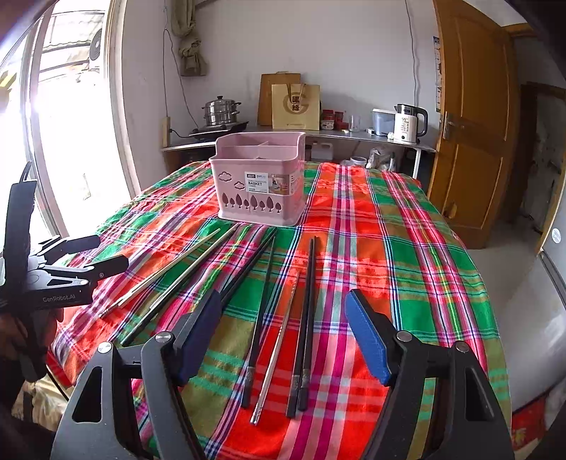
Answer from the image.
* **closer: point (234, 111) or point (184, 280):** point (184, 280)
* **point (382, 174) depth from viewpoint (cm):** 56.8
* **point (398, 96) camera range (cm):** 120.4
* **straight-line distance point (265, 346) to point (398, 96) (cm):** 178.1
* **point (338, 90) vs point (407, 309) nearer camera:** point (407, 309)
* **real distance point (382, 174) to point (338, 90) (cm):** 118.7
